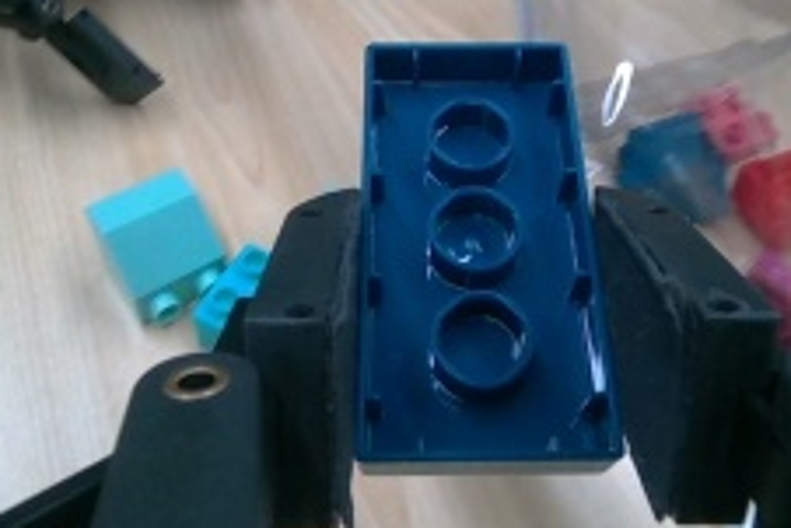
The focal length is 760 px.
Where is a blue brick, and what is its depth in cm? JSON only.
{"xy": [152, 222], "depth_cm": 23.5}
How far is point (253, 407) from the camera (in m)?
0.061
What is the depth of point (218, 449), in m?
0.056
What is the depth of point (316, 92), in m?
0.325
